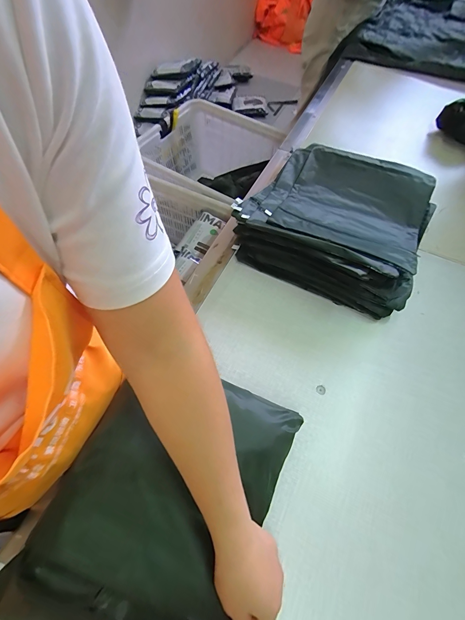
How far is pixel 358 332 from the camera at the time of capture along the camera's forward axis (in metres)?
0.494

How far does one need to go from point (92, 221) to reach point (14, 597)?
0.346 meters

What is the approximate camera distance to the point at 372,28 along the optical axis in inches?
39.38

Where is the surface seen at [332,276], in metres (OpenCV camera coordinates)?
(0.169, -0.056, 0.487)

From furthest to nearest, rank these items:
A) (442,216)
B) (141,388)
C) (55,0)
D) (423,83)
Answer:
(423,83)
(442,216)
(141,388)
(55,0)

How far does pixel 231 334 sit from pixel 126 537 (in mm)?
289

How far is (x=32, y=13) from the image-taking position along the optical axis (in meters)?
0.118

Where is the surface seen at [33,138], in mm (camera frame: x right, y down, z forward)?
(-94, -81, 136)

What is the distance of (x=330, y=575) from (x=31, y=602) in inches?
12.51

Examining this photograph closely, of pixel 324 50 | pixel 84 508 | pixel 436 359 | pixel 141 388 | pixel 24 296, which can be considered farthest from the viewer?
pixel 324 50

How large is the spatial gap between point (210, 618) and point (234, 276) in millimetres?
453

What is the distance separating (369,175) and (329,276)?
30.9 cm

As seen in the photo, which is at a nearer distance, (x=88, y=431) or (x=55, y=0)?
(x=55, y=0)

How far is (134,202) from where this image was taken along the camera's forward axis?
18.4cm

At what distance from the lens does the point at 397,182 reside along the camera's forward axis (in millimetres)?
614

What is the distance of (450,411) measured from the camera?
0.444m

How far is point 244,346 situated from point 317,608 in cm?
32.7

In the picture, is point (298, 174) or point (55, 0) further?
point (298, 174)

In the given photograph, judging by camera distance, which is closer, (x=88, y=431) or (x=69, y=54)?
(x=69, y=54)

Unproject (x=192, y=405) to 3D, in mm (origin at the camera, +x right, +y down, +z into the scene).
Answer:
(-35, 83, 249)

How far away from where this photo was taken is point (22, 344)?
0.175 meters

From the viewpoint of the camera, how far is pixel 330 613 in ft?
1.083

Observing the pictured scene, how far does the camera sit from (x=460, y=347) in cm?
49.2
